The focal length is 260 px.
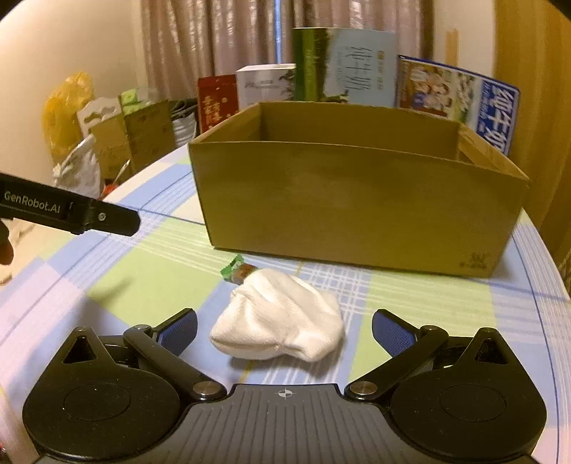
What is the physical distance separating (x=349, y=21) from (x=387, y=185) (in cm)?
135.2

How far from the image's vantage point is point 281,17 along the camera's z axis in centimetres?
102.2

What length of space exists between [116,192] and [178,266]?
30.4 centimetres

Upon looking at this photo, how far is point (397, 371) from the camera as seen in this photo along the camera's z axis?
6.4 cm

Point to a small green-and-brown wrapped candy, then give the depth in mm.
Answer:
(237, 269), 267 mm

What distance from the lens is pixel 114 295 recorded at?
0.25m

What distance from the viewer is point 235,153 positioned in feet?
0.73

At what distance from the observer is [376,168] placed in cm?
20.3

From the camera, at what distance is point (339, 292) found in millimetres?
254

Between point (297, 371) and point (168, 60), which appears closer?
point (297, 371)

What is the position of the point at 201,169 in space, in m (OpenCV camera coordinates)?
(-0.080, -0.075, 0.243)

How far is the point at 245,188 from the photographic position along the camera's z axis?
0.25 meters

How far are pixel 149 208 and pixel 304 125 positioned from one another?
0.28 m

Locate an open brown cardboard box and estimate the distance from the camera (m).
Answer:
[357,199], 0.226 m

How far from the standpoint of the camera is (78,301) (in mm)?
240

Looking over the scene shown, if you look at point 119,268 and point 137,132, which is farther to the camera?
point 137,132

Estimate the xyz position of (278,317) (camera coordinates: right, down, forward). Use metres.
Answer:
(-0.004, 0.049, 0.180)

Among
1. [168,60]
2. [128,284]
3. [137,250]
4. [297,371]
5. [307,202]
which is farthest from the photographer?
[168,60]

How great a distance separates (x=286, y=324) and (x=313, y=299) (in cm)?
3.7
